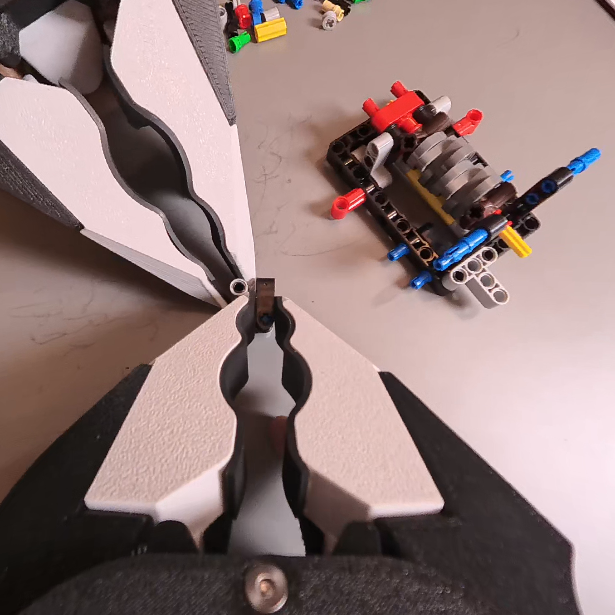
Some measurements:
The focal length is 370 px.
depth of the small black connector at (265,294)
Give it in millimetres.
Approximately 148mm.
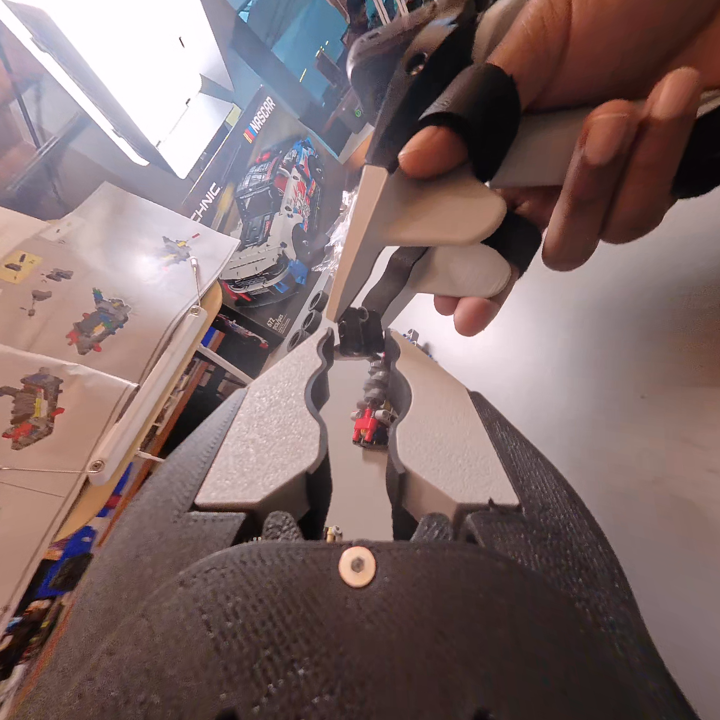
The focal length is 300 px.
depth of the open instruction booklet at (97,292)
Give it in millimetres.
Approximately 347mm.
